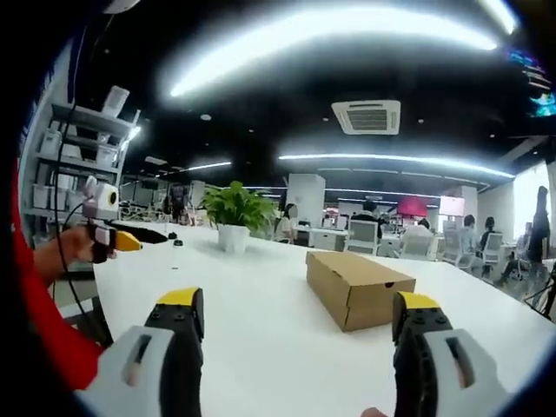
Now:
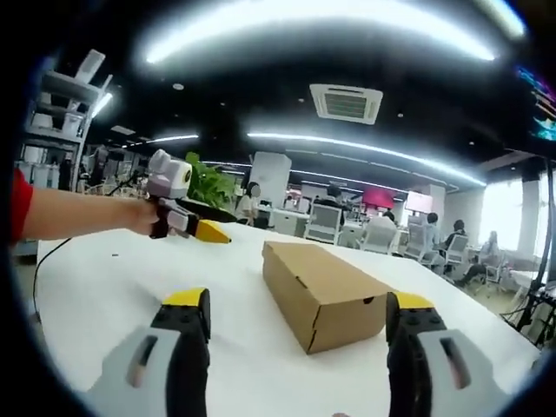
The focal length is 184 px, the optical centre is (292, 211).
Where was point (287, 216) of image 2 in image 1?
[325, 234]
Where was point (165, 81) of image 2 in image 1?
[192, 112]
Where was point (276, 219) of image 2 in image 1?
[315, 238]
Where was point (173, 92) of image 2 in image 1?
[201, 123]
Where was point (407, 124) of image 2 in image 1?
[429, 129]
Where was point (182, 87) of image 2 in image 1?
[210, 117]
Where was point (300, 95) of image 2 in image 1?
[323, 114]
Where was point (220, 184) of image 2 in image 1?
[262, 208]
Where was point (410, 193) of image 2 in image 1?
[443, 198]
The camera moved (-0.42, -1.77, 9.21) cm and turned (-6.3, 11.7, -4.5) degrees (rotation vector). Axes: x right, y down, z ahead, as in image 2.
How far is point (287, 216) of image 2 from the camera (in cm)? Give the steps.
In image 1: (325, 234)
Lens distortion: small
With the camera's turn undone = (325, 234) rotated by (6.3, -11.7, 4.5) degrees = (286, 214)
Parallax in y = 214 - 216 = -2 px, too small to triangulate
Estimated depth ≈ 330.9 cm
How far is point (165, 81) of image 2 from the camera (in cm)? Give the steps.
In image 1: (192, 112)
Lens distortion: too large to triangulate
Estimated depth ≈ 187.8 cm
